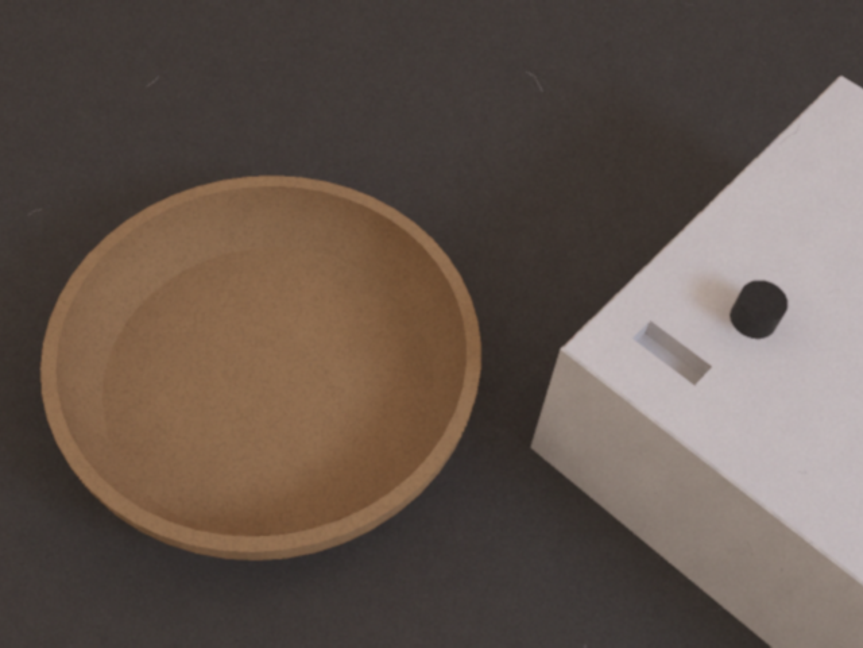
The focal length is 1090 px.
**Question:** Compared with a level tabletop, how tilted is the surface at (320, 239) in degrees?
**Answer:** 52

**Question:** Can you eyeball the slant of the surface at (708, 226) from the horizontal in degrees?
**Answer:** 0

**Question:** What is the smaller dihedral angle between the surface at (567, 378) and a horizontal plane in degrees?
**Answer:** 90

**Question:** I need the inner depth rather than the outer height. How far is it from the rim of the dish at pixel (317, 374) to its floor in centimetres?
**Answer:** 1.8

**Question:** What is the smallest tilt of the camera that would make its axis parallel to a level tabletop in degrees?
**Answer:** 58

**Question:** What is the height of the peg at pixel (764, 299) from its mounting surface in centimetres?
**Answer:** 0.8

